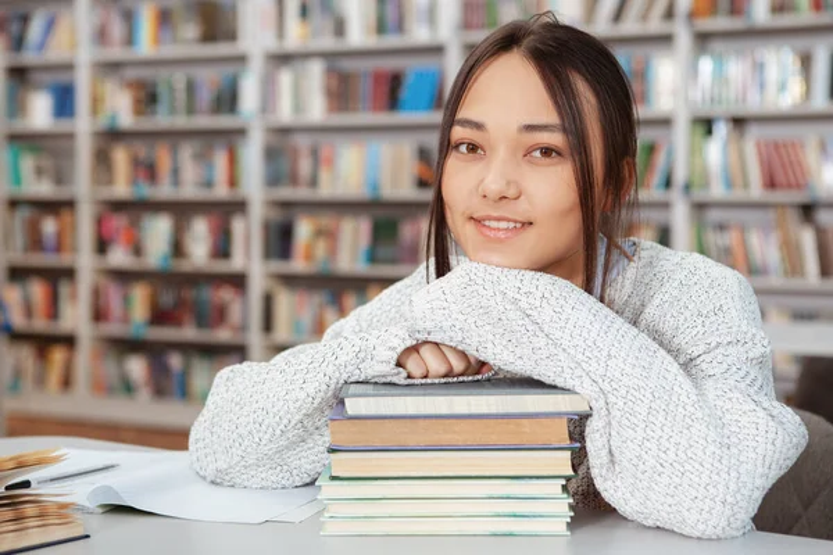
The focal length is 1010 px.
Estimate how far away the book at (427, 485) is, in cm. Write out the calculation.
Endpoints: (316, 484), (566, 484)
True span ~ 21.7 cm
Span in pixels = 566 - 316 = 250 px
Distance = focal length * true span / span in pixels = 1010 * 21.7 / 250 = 87.7 cm
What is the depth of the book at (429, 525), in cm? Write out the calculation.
Endpoints: (321, 525), (568, 525)
True span ~ 21.5 cm
Span in pixels = 568 - 321 = 247 px
Distance = focal length * true span / span in pixels = 1010 * 21.5 / 247 = 87.9 cm
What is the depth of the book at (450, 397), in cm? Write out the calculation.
Endpoints: (339, 397), (585, 397)
True span ~ 21.0 cm
Span in pixels = 585 - 339 = 246 px
Distance = focal length * true span / span in pixels = 1010 * 21.0 / 246 = 86.2 cm
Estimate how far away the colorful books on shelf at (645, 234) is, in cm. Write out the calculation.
Endpoints: (630, 225), (669, 236)
True span ~ 17.3 cm
Span in pixels = sqrt((669 - 630)**2 + (236 - 225)**2) = 41 px
Distance = focal length * true span / span in pixels = 1010 * 17.3 / 41 = 426.2 cm
